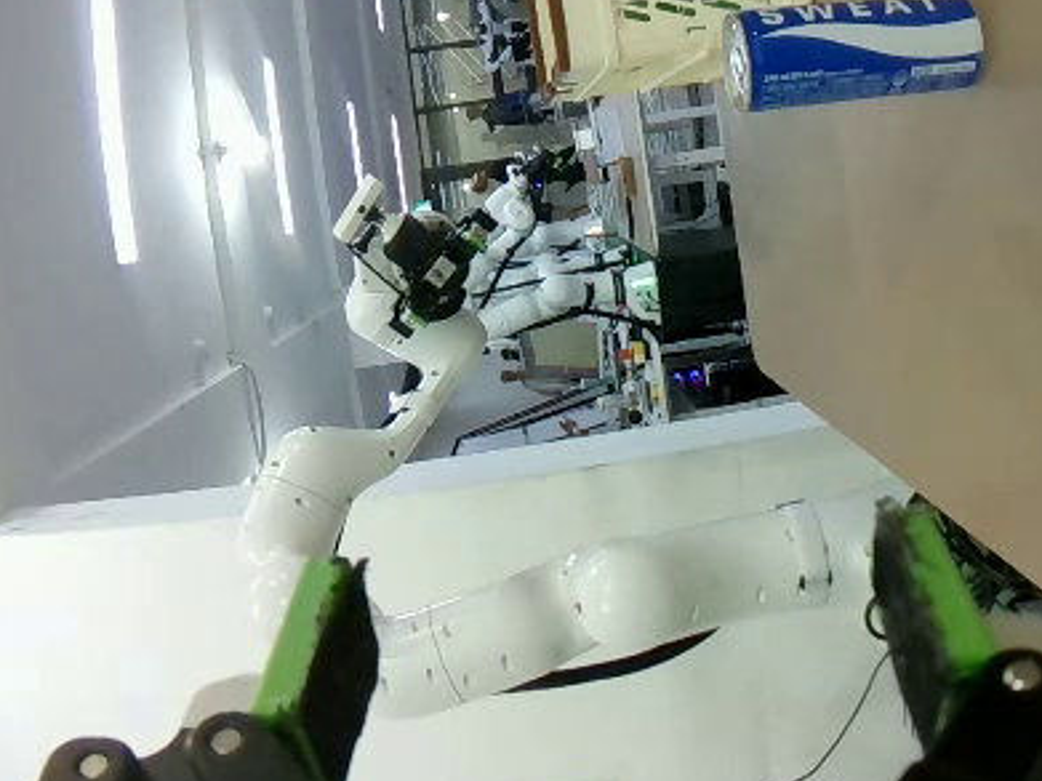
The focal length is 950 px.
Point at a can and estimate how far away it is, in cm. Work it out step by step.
Location: (824, 51)
Opposite edges: (847, 5), (858, 97)
Apparent span = sqrt((858 - 847)^2 + (97 - 5)^2) = 93 px
Physical span: about 4.8 cm
Depth = focal length * physical span / apparent span = 950 * 4.8 / 93 = 49.0 cm
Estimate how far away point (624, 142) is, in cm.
331.9
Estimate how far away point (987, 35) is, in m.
0.463
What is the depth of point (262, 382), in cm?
419.8
